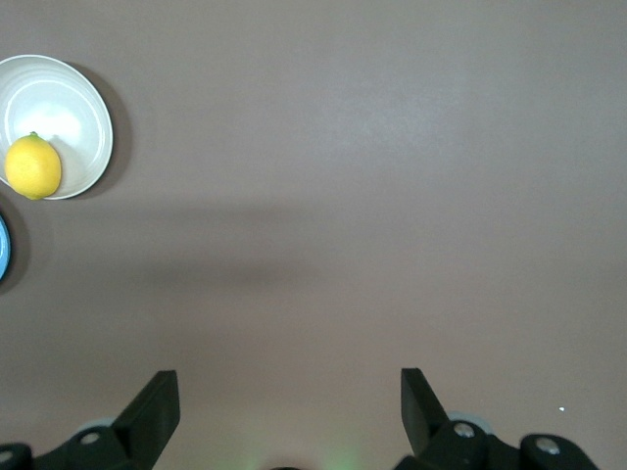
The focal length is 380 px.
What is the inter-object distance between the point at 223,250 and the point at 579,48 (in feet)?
1.939

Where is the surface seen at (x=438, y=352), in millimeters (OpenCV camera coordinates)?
(201, 191, 620)

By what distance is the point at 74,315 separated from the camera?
0.608m

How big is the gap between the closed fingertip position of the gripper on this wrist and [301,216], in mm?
422

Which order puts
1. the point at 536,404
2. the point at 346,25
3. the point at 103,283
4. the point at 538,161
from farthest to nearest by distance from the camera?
the point at 536,404 > the point at 103,283 > the point at 538,161 > the point at 346,25

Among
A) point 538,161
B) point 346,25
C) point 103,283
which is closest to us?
point 346,25

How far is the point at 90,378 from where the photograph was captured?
2.066 feet

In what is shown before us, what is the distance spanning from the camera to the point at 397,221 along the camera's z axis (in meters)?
0.578

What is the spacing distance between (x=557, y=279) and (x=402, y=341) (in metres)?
0.265

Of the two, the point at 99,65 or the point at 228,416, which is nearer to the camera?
the point at 99,65

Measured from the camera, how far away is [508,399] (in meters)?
0.637

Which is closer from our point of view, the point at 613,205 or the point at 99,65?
the point at 99,65

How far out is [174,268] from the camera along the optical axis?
0.593m

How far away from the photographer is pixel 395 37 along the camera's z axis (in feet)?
1.730

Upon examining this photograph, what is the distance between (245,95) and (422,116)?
25.8cm

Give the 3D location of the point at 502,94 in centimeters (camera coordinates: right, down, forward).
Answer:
(26.8, -20.5, 54.2)

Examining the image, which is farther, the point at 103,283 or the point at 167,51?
the point at 103,283

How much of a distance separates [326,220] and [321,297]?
12.3 centimetres

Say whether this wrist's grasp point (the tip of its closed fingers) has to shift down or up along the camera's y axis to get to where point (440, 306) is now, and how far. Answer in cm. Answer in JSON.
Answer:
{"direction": "down", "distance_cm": 5.3}

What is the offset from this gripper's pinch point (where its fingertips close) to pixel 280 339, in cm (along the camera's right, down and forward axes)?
(-4.6, 10.7, 45.2)

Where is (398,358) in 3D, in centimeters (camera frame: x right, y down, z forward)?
(13.5, 20.1, 62.2)

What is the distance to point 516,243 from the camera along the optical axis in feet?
1.919

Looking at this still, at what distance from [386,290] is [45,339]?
56.2 cm

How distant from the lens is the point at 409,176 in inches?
22.25

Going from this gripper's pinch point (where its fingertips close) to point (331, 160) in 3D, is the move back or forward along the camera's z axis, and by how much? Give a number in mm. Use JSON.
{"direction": "forward", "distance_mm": 396}

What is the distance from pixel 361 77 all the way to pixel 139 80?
318 mm

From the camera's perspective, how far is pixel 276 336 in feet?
2.015
